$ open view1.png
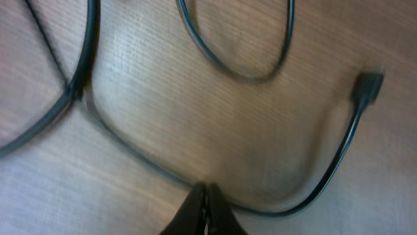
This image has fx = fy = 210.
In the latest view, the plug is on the right.
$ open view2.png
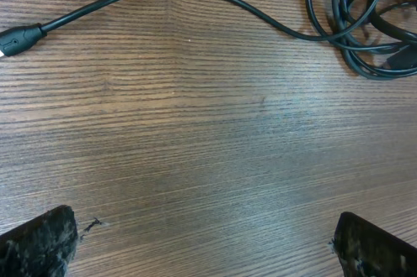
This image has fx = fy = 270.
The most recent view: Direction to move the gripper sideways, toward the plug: left.
